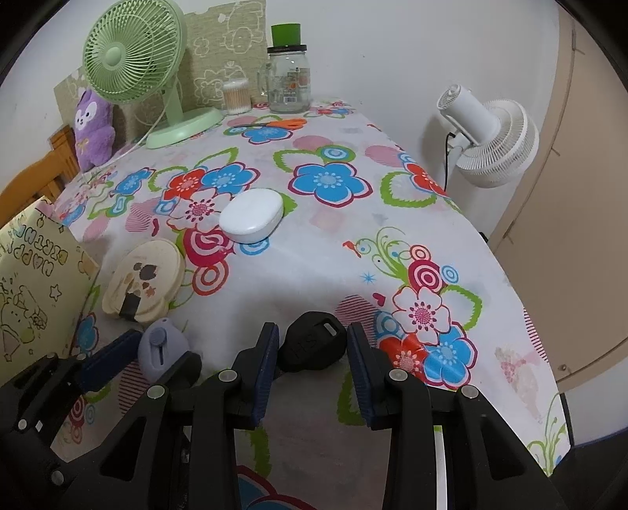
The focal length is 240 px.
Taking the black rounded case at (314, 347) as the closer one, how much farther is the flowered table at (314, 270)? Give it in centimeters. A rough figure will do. 5cm.
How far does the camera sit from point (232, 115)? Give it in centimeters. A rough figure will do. 42cm.
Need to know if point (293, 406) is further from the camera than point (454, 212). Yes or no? No.
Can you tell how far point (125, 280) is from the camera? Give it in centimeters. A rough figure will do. 15cm.
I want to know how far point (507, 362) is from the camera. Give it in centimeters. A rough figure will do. 11cm.
